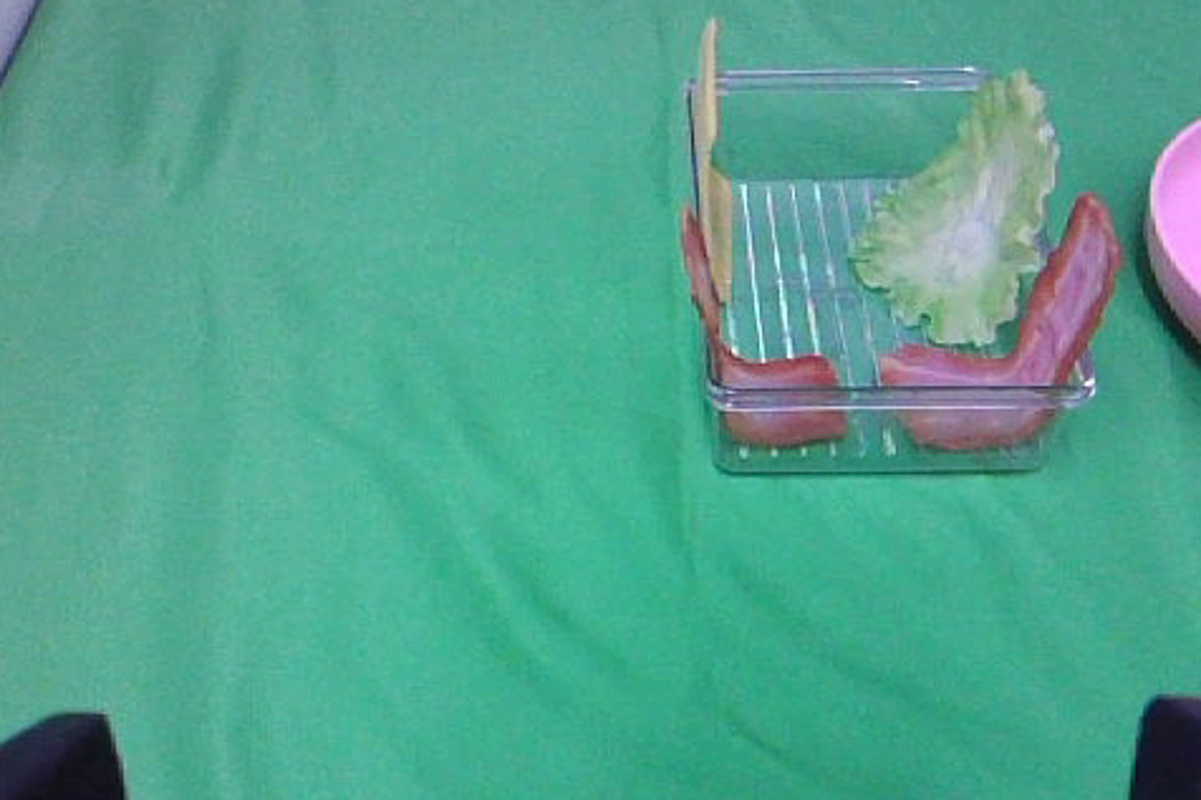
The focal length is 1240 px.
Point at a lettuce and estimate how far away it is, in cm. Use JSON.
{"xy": [947, 243], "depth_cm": 52.6}
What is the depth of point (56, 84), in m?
0.614
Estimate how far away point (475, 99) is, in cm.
60.9
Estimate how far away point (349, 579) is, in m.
0.430
